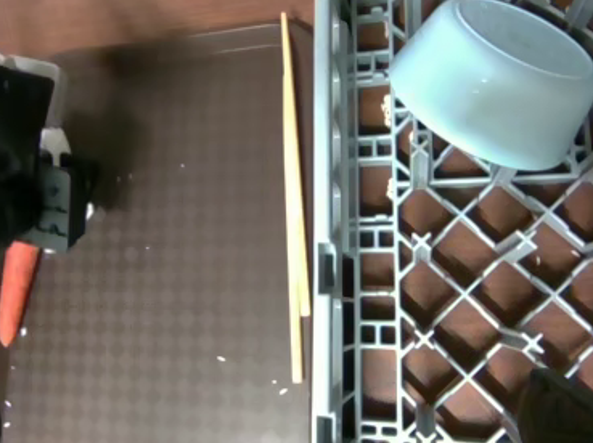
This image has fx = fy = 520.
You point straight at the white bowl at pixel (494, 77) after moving 0.12 meters right and 0.03 meters up.
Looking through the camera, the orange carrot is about 0.45 meters away.
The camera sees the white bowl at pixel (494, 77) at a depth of 0.26 meters.
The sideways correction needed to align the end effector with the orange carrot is 0.21 meters left.
